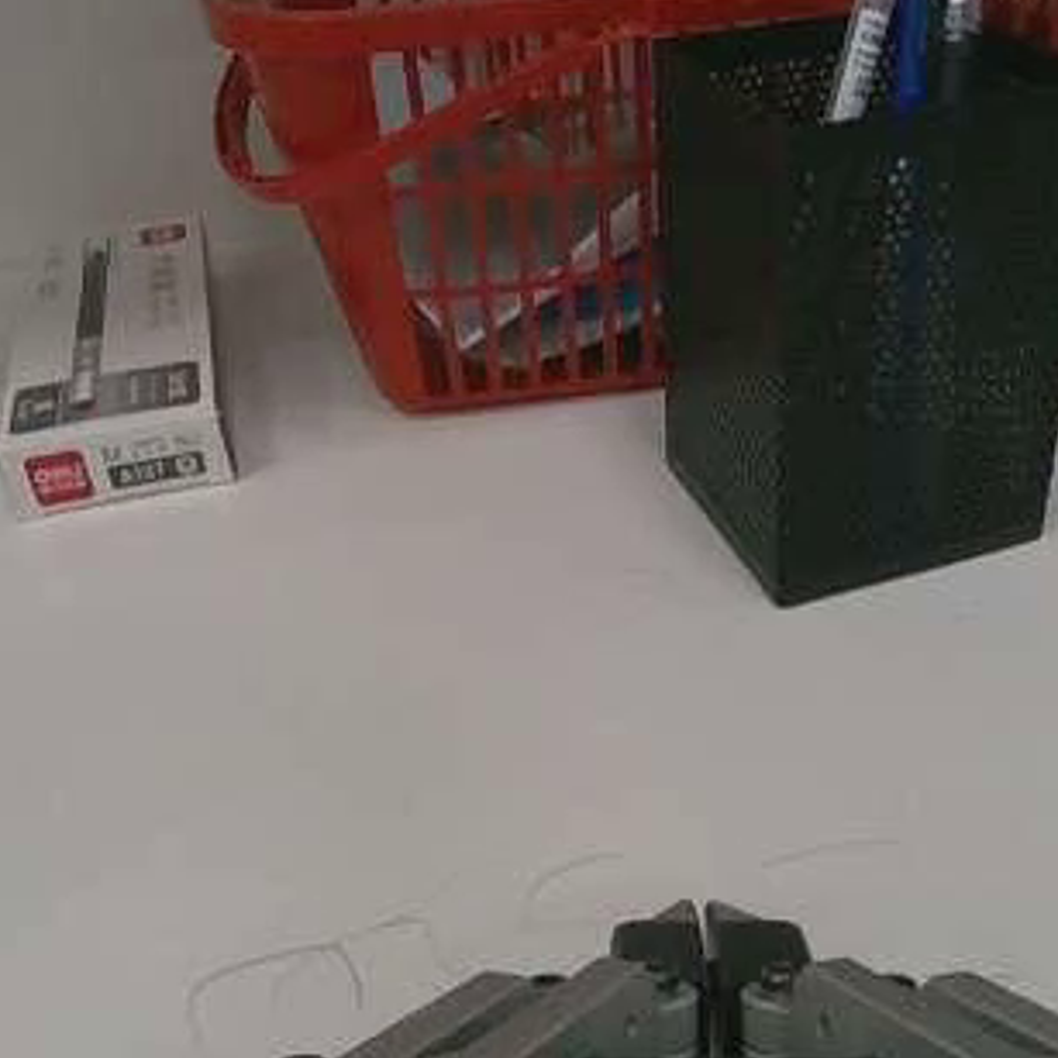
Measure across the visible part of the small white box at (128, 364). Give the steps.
True span ≈ 5.5 cm
Edge pixels: (9, 379), (210, 354)
Span in pixels = √((210 − 9)² + (379 − 354)²) = 203 px
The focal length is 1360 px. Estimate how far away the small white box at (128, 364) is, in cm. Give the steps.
Depth = focal length × true span ÷ span in pixels = 1360 × 5.5 ÷ 203 = 36.8 cm
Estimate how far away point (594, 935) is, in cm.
24.2
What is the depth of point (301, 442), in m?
0.382
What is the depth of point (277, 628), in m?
0.316
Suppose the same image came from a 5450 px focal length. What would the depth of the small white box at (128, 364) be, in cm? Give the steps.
Depth = focal length × true span ÷ span in pixels = 5450 × 5.5 ÷ 203 = 147.7 cm
